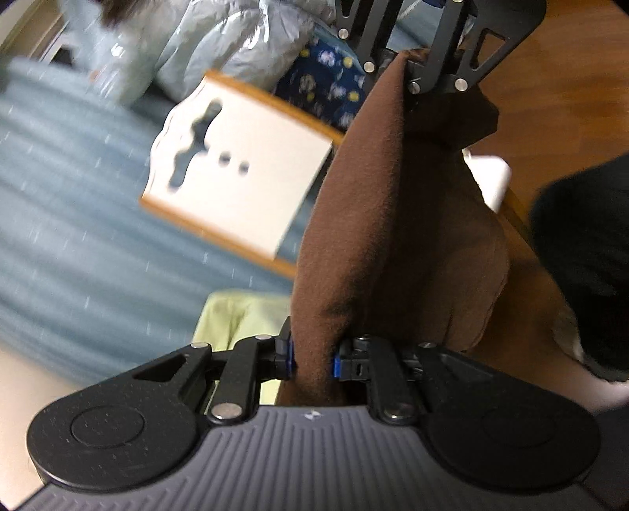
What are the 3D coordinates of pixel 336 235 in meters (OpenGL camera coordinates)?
(0.008, 0.009, -0.112)

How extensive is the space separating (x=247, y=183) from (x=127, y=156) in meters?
0.936

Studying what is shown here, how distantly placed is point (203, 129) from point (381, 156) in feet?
2.139

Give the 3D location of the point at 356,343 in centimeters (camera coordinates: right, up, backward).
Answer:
(1.6, -3.2, -10.8)

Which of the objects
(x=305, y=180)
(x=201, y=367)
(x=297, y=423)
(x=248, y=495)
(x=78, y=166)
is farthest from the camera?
(x=78, y=166)

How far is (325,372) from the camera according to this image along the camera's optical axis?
106 mm

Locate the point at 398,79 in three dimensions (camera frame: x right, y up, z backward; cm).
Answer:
(3.4, 7.4, -10.2)

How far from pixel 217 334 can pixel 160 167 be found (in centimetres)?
82.1

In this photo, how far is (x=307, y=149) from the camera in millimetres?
674

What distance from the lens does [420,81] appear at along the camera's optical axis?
10.4 centimetres

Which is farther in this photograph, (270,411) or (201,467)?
(270,411)

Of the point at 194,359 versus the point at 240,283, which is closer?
the point at 194,359

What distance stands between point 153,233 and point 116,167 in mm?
390

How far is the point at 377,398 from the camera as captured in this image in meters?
0.065

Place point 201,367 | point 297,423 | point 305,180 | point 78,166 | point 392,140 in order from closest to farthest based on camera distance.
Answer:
1. point 297,423
2. point 201,367
3. point 392,140
4. point 305,180
5. point 78,166

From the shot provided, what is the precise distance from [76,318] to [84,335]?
95 mm

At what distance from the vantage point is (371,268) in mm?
111

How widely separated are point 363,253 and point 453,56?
0.297 ft

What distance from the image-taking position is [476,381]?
0.065 m

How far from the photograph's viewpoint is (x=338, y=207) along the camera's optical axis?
0.377 feet

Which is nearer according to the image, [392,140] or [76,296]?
[392,140]

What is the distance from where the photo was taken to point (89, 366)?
1065 millimetres

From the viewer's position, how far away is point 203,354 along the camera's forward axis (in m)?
0.087
